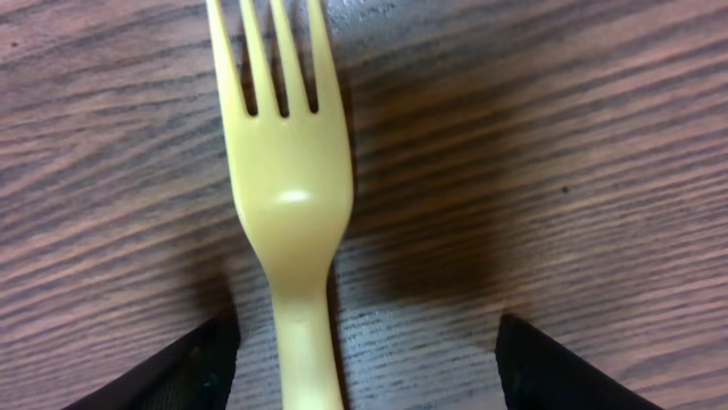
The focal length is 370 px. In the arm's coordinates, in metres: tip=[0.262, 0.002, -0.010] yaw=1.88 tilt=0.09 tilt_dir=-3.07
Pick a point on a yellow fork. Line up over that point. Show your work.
Yellow fork: pixel (289, 157)
Spot straight below the gripper: (359, 334)
Error right in the picture ≈ -0.015 m
Error up in the picture ≈ 0.049 m
Picture right, in the arm's axes = (cos(yaw), sin(yaw)) = (cos(1.88), sin(1.88)) = (-0.304, 0.953)
Picture up, in the arm's axes = (-sin(yaw), cos(yaw)) = (-0.953, -0.304)
Move = error right * picture right + error up * picture up = -0.015 * (-0.304, 0.953) + 0.049 * (-0.953, -0.304) = (-0.042, -0.029) m
Goal = tip + move = (0.262, 0.002) + (-0.042, -0.029) = (0.220, -0.027) m
Distance to move = sqrt((-0.042)^2 + (-0.029)^2) = 0.051 m
Lined up already (within 0.02 m)? 0.051 >= 0.02, so no
